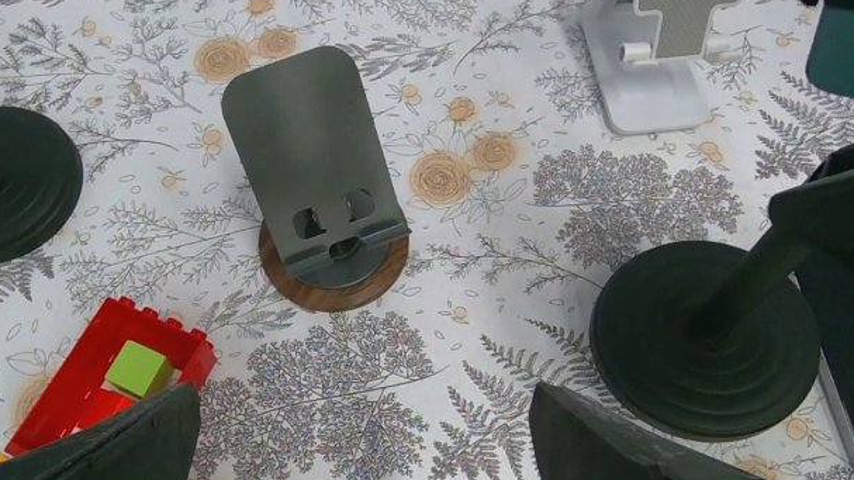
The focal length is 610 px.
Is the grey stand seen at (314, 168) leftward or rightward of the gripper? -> Left
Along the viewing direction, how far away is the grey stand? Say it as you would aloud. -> Thirty centimetres
